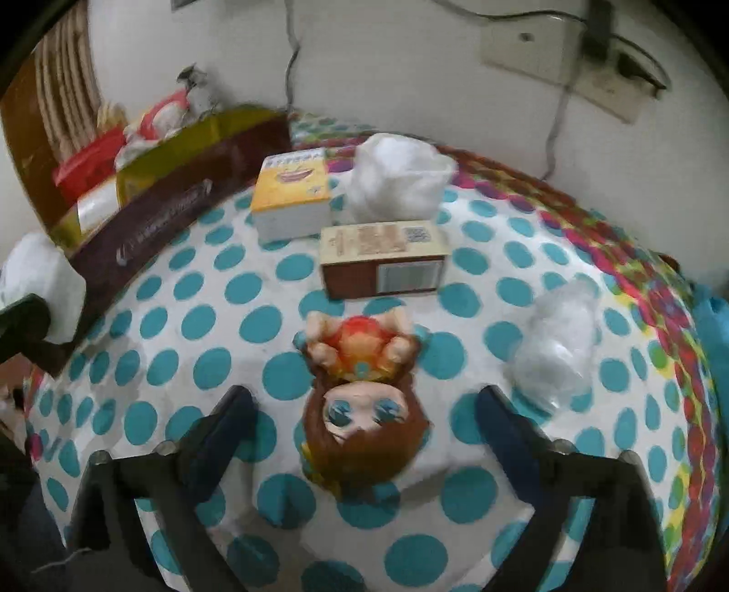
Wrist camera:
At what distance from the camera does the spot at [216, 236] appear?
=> Looks like 18.9 cm.
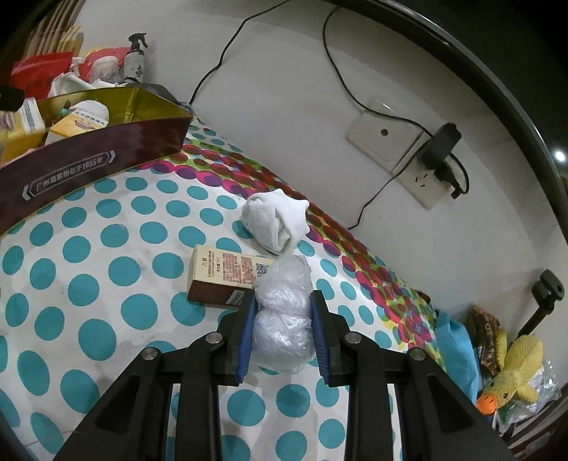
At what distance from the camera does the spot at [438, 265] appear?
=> Looks like 30.5 cm.
